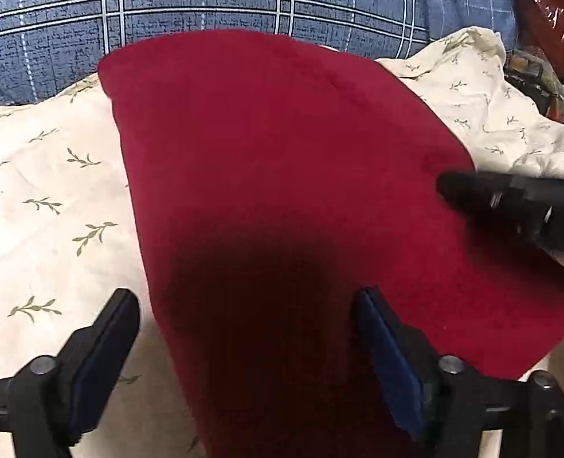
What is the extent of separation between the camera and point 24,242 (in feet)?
0.491

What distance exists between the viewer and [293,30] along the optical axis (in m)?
0.305

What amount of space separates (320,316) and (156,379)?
2.61 inches

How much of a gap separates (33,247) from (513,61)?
646 mm

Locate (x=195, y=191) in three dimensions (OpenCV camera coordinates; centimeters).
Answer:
(-3.4, -1.5, 13.7)

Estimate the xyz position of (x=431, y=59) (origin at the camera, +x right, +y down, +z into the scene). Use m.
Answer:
(0.184, -0.198, 0.367)

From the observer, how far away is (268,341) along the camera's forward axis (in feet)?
0.368

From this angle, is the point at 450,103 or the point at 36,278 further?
the point at 450,103

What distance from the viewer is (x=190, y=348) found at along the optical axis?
0.111 m

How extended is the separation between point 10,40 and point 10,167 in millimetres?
121

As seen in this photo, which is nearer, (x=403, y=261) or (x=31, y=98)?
(x=403, y=261)

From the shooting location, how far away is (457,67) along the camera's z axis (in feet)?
1.186

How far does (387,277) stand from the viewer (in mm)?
135

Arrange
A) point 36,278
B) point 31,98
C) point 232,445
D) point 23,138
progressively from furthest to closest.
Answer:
point 31,98 > point 23,138 > point 36,278 > point 232,445

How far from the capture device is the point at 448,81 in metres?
0.357

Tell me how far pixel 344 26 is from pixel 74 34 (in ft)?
0.849

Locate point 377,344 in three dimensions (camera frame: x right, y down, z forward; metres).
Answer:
(0.029, 0.034, 0.100)

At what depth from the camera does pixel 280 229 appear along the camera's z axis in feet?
0.434

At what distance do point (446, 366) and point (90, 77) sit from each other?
308 millimetres

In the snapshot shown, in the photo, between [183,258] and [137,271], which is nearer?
[183,258]

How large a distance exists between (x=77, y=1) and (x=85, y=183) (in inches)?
6.53

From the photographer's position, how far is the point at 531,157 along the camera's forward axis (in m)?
0.279

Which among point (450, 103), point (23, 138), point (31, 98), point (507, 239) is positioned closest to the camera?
point (507, 239)
